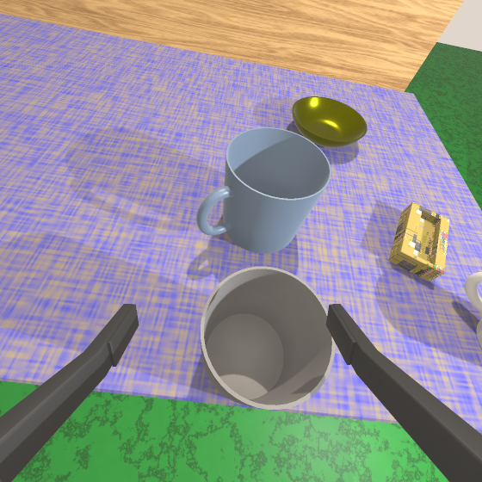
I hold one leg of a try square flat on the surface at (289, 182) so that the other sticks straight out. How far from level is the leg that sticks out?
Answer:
About 2°.
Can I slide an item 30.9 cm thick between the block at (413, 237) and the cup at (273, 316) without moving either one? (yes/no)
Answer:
No.
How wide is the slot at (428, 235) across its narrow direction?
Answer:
About 2.5 cm.
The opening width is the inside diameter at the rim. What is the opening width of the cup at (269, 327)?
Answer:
About 7.4 cm.
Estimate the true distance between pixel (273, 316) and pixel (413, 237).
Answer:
About 20.5 cm.
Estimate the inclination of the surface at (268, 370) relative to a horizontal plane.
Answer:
About 0°.
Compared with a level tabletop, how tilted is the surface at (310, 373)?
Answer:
About 90°.
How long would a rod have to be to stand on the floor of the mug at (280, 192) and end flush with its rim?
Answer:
About 8.8 cm.
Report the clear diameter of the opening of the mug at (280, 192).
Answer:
About 9.5 cm.
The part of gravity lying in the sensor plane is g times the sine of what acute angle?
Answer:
About 33°.
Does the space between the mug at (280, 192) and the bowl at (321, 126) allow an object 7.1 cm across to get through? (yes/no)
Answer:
Yes.
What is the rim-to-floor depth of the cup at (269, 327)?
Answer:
About 9.4 cm.
